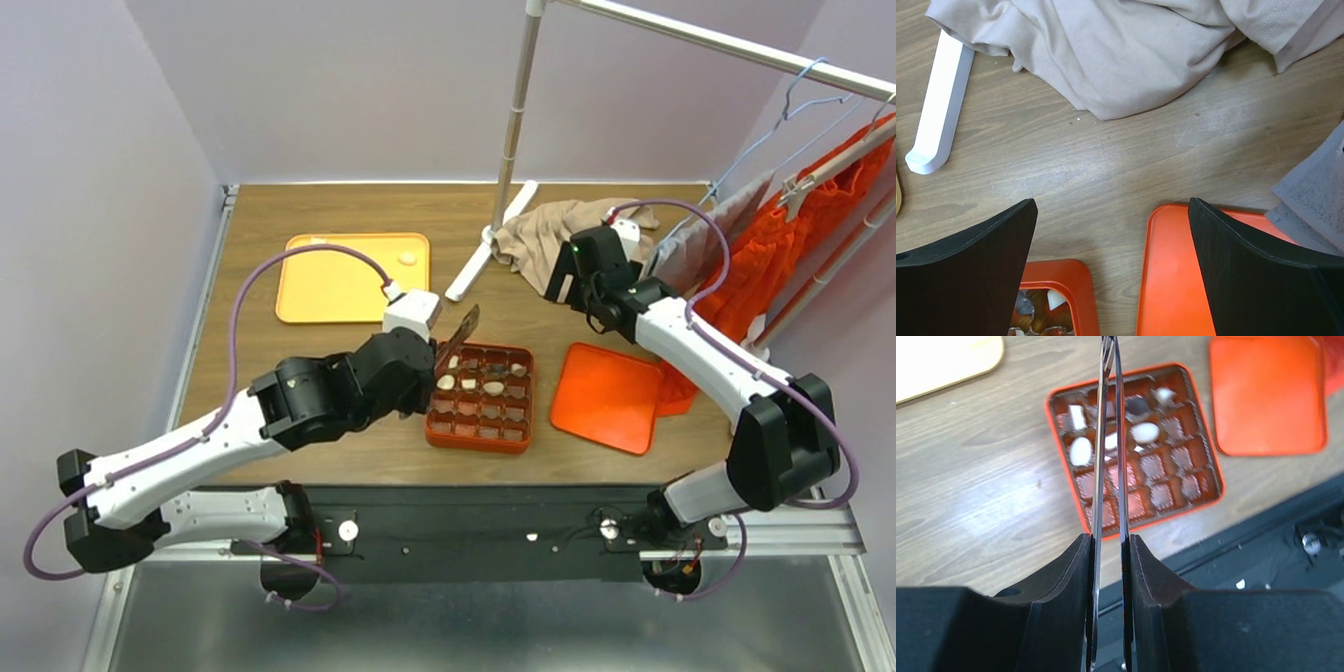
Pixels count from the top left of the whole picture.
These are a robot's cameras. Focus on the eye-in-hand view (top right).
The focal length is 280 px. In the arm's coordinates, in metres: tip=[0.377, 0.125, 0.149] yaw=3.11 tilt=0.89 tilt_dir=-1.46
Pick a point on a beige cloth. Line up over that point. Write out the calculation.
Beige cloth: pixel (1106, 49)
Going straight down, the gripper lands at: (1138, 189)
Offset right in the picture ≈ -0.023 m
Offset up in the picture ≈ 0.128 m
Picture right, in the arm's axes = (cos(yaw), sin(yaw)) = (cos(3.11), sin(3.11)) = (-1.000, 0.032)
Picture up, in the arm's axes = (-sin(yaw), cos(yaw)) = (-0.032, -1.000)
Move = offset right × picture right + offset up × picture up = -0.023 × (-1.000, 0.032) + 0.128 × (-0.032, -1.000) = (0.019, -0.129) m
Goal = tip + move = (0.377, 0.125) + (0.019, -0.129) = (0.396, -0.004) m
Length of the move = √(0.019² + (-0.129)²) = 0.130 m
Lined up to begin with (within 0.02 m)? 0.130 ≥ 0.02, so no
